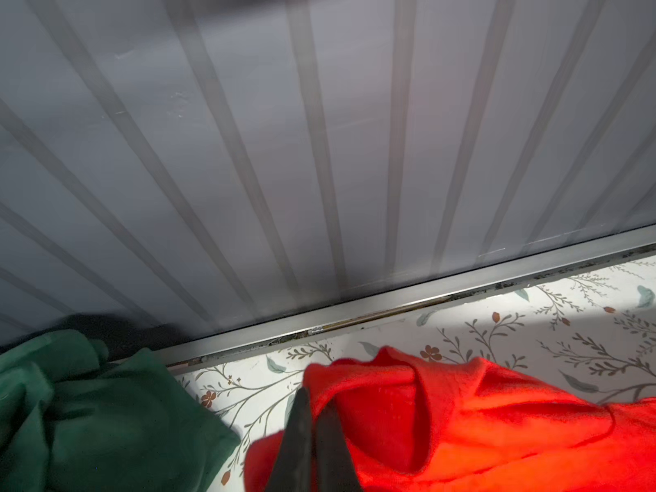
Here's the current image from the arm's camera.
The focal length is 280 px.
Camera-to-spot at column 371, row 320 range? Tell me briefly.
Somewhere near 33.5 cm.

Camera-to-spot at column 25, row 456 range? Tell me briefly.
Somewhere near 15.7 cm.

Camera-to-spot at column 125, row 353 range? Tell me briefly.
Somewhere near 35.0 cm.

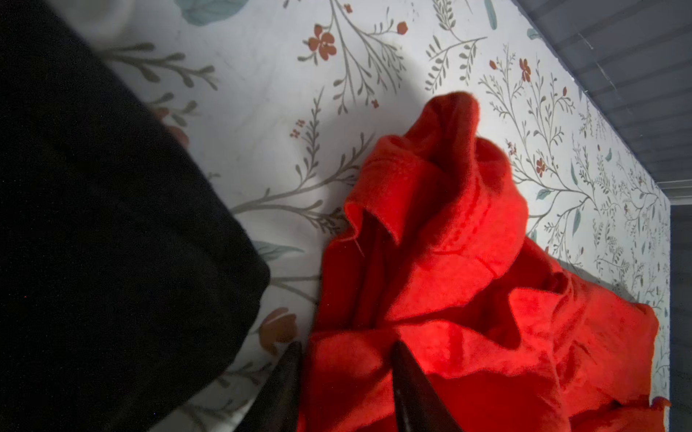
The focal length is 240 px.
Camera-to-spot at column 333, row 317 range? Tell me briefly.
Somewhere near 9.9 cm.

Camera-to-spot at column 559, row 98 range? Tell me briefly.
Somewhere near 23.6 cm.

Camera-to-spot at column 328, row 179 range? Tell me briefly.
Somewhere near 10.7 cm.

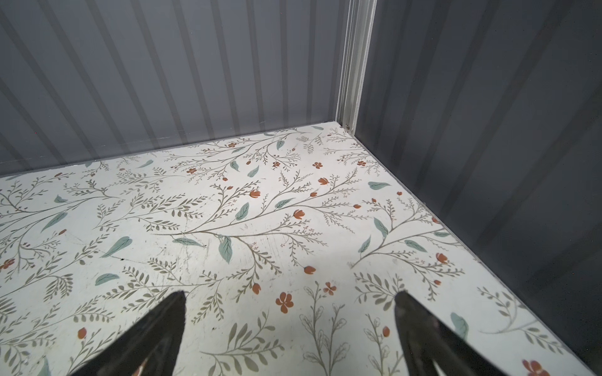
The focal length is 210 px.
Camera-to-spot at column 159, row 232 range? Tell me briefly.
Somewhere near 25.8 cm.

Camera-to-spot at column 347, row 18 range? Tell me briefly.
Somewhere near 40.2 cm.

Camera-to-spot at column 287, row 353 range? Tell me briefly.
Somewhere near 17.5 cm.

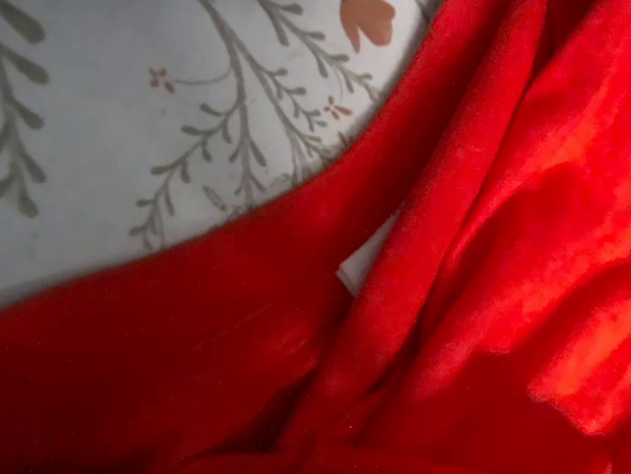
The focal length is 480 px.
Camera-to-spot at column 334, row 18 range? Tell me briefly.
Somewhere near 11.1 cm.

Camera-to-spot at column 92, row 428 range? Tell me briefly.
Somewhere near 8.5 cm.

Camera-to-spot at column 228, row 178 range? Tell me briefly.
Somewhere near 10.3 cm.

